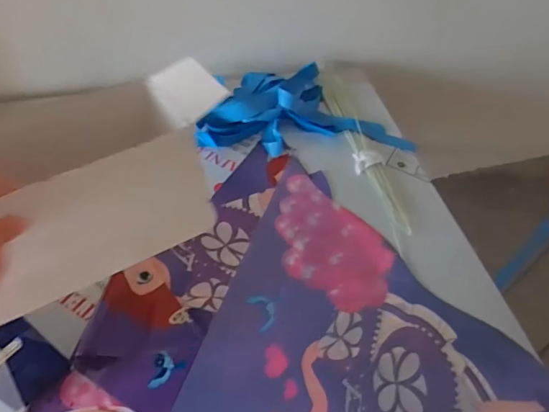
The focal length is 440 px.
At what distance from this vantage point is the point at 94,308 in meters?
0.57

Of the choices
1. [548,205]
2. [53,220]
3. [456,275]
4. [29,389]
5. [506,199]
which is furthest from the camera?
[506,199]

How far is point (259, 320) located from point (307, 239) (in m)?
0.15

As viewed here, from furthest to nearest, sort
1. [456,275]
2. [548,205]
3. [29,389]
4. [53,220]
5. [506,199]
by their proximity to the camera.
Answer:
[506,199] > [548,205] > [456,275] > [29,389] > [53,220]

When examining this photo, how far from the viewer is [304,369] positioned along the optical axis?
20.76 inches

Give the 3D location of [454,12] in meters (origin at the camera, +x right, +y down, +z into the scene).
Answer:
(0.611, -0.655, 1.494)

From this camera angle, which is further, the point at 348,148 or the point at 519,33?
the point at 519,33

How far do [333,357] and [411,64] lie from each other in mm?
1375

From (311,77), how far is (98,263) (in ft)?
2.07

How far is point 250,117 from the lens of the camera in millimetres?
787

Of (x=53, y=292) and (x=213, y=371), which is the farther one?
(x=213, y=371)

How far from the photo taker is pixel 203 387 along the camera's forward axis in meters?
0.51

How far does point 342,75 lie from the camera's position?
0.92 metres

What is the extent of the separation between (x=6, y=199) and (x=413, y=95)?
61.38 inches

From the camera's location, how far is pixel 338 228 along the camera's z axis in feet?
2.19

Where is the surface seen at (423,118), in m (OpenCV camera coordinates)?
(0.557, -0.326, 1.637)

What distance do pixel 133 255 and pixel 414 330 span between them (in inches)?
14.65

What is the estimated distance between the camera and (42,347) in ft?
1.54

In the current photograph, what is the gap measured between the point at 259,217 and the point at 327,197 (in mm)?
116

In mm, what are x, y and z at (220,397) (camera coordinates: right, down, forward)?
(-63, 224, 508)

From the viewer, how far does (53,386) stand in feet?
1.64

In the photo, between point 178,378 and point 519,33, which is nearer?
point 178,378

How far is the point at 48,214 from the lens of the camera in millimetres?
348
